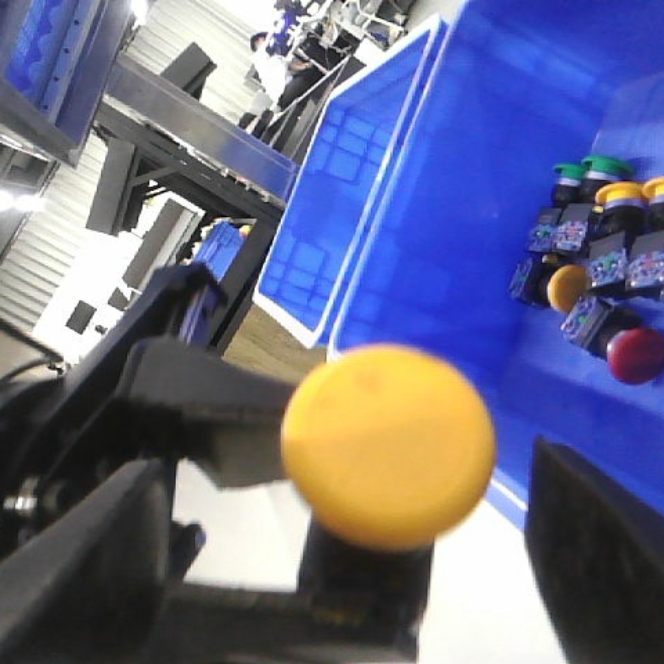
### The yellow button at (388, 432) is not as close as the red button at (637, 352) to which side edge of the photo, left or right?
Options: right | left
right

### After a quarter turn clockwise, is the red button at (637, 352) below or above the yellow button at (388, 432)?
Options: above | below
below

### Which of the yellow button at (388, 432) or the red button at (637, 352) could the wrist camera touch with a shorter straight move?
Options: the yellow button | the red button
the yellow button

